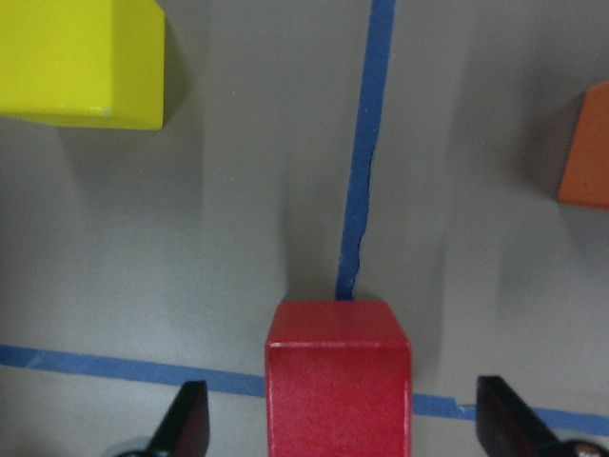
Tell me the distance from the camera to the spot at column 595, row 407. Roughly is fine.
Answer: Roughly 196 millimeters
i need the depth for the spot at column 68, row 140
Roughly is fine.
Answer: Roughly 191 millimeters
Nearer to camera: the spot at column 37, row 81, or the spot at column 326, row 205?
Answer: The spot at column 37, row 81
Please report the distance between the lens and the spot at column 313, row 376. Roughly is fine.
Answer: Roughly 147 millimeters
